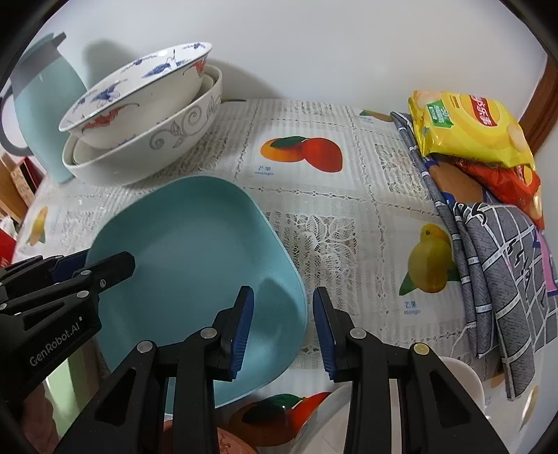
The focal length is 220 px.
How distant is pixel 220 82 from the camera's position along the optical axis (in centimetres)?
15.7

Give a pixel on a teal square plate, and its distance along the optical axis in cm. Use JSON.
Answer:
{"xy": [195, 265], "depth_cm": 13.8}

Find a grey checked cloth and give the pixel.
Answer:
(506, 272)

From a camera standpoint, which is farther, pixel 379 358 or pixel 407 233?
pixel 407 233

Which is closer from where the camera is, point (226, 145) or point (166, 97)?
point (166, 97)

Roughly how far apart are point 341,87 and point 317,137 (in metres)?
0.12

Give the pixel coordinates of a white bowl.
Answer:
[464,384]

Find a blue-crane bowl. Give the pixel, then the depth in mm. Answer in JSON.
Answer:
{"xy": [140, 94], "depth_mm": 101}

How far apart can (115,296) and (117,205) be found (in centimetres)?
10.0

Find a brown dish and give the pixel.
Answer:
(230, 444)

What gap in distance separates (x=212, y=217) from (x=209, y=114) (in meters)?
0.10

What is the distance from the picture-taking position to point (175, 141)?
5.71 inches

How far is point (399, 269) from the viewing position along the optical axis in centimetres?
15.2

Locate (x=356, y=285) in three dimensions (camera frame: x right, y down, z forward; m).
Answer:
(0.052, 0.034, 0.146)

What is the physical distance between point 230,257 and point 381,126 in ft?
0.83

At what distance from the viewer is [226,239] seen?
0.14 metres

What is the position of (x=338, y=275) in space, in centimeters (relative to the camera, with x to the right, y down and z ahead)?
(4.0, 2.6, 14.9)

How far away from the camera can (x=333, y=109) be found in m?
0.25

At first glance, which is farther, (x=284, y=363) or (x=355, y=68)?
(x=355, y=68)

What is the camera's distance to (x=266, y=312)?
0.417 ft

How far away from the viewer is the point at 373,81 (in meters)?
0.23

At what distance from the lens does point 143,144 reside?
0.12 metres
